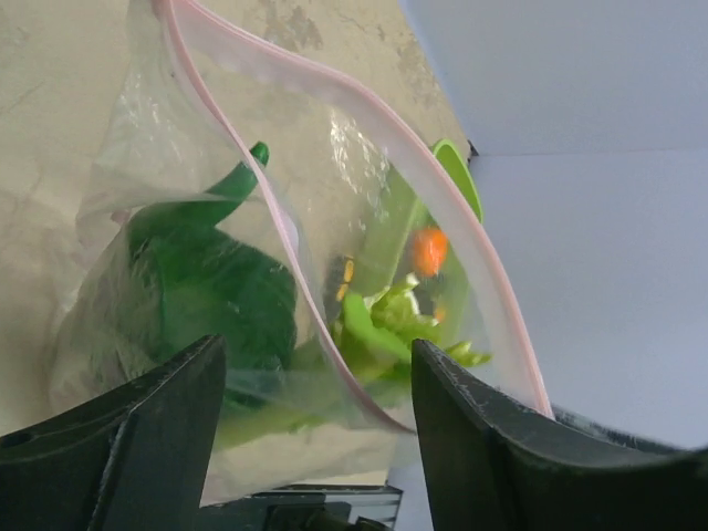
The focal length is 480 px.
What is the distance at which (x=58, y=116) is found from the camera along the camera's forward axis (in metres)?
0.341

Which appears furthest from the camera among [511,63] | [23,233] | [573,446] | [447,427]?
[511,63]

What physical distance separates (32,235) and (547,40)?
0.748 metres

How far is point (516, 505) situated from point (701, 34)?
0.845 metres

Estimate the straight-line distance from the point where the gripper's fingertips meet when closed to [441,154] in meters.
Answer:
0.649

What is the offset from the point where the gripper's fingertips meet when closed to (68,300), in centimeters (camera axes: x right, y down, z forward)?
(-21.0, 0.2, 21.2)

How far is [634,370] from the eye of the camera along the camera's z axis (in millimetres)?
799

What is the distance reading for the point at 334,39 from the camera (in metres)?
0.603

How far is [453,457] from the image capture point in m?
0.096

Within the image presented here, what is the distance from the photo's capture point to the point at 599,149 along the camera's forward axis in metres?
0.960

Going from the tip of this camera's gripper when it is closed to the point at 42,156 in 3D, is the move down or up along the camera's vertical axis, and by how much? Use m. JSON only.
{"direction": "up", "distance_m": 0.104}

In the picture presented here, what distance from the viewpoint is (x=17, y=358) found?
0.335 m

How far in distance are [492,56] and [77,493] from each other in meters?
0.878

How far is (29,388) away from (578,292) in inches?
33.50

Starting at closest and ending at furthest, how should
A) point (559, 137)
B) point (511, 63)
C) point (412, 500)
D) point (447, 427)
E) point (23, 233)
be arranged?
point (447, 427)
point (23, 233)
point (511, 63)
point (412, 500)
point (559, 137)

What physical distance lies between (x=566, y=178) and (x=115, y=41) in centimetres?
87.2

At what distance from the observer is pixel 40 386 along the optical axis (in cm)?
35.0

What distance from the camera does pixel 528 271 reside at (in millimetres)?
945

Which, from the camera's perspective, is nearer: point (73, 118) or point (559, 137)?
point (73, 118)

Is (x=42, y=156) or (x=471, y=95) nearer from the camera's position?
(x=42, y=156)

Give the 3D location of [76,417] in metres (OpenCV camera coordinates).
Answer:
(-0.049, 0.027, 0.082)

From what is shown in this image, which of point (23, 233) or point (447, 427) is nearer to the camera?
point (447, 427)

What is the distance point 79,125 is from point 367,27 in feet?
1.449

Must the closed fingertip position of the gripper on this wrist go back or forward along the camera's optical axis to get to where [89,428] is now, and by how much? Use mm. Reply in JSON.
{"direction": "back", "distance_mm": 71}

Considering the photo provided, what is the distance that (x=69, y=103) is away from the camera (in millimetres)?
347

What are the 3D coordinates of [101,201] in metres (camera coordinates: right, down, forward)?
(-0.194, -0.049, 0.359)

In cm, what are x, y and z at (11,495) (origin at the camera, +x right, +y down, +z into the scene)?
(-3.7, 2.5, 5.0)
